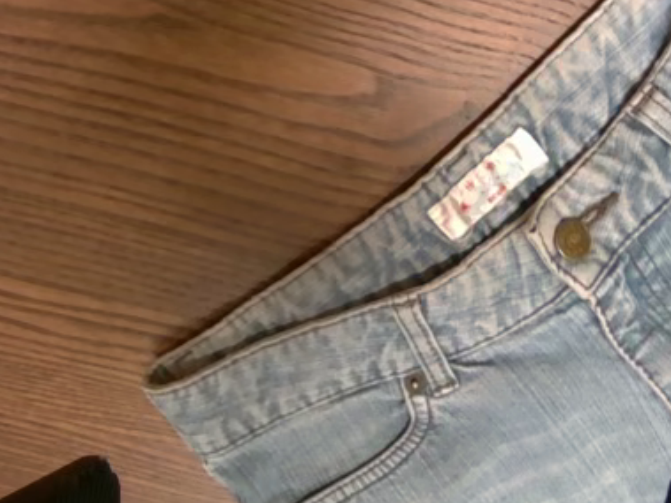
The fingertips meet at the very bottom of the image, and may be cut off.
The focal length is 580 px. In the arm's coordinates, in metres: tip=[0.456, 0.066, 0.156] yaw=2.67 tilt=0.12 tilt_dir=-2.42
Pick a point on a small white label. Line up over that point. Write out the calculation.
Small white label: at (485, 186)
Where the gripper would land: (376, 239)
Offset right in the image: about 0.046 m
Offset up in the image: about 0.022 m
Image right, in the arm's axes = (cos(yaw), sin(yaw)) = (cos(2.67), sin(2.67)) = (-0.891, 0.454)
Image up, in the arm's axes = (-sin(yaw), cos(yaw)) = (-0.454, -0.891)
Move = offset right * image right + offset up * image up = 0.046 * (-0.891, 0.454) + 0.022 * (-0.454, -0.891) = (-0.051, 0.001) m
Goal = tip + move = (0.456, 0.066) + (-0.051, 0.001) = (0.405, 0.067) m
Distance to move = sqrt((-0.051)^2 + 0.001^2) = 0.051 m
Lined up before the move (within 0.02 m)? 0.051 >= 0.02, so no
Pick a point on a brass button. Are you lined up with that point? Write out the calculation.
Brass button: at (572, 232)
Where the gripper would land: (376, 239)
Offset right in the image: about 0.085 m
Offset up in the image: about 0.003 m
Image right, in the arm's axes = (cos(yaw), sin(yaw)) = (cos(2.67), sin(2.67)) = (-0.891, 0.454)
Image up, in the arm's axes = (-sin(yaw), cos(yaw)) = (-0.454, -0.891)
Move = offset right * image right + offset up * image up = 0.085 * (-0.891, 0.454) + 0.003 * (-0.454, -0.891) = (-0.077, 0.036) m
Goal = tip + move = (0.456, 0.066) + (-0.077, 0.036) = (0.379, 0.102) m
Distance to move = sqrt((-0.077)^2 + 0.036^2) = 0.085 m
Lined up (within 0.02 m)? 0.085 >= 0.02, so no
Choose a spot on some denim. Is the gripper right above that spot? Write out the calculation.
Denim: at (447, 408)
Where the gripper would land: (376, 239)
Offset right in the image: about 0.034 m
Offset up in the image: about -0.085 m
Image right, in the arm's axes = (cos(yaw), sin(yaw)) = (cos(2.67), sin(2.67)) = (-0.891, 0.454)
Image up, in the arm's axes = (-sin(yaw), cos(yaw)) = (-0.454, -0.891)
Move = offset right * image right + offset up * image up = 0.034 * (-0.891, 0.454) + (-0.085) * (-0.454, -0.891) = (0.008, 0.091) m
Goal = tip + move = (0.456, 0.066) + (0.008, 0.091) = (0.464, 0.157) m
Distance to move = sqrt(0.008^2 + 0.091^2) = 0.091 m
Lined up (within 0.02 m)? 0.091 >= 0.02, so no
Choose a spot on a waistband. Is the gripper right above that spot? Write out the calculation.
Waistband: at (643, 91)
Where the gripper would land: (376, 239)
Offset right in the image: about 0.107 m
Offset up in the image: about 0.061 m
Image right, in the arm's axes = (cos(yaw), sin(yaw)) = (cos(2.67), sin(2.67)) = (-0.891, 0.454)
Image up, in the arm's axes = (-sin(yaw), cos(yaw)) = (-0.454, -0.891)
Move = offset right * image right + offset up * image up = 0.107 * (-0.891, 0.454) + 0.061 * (-0.454, -0.891) = (-0.123, -0.006) m
Goal = tip + move = (0.456, 0.066) + (-0.123, -0.006) = (0.333, 0.060) m
Distance to move = sqrt((-0.123)^2 + (-0.006)^2) = 0.123 m
Lined up (within 0.02 m)? 0.123 >= 0.02, so no
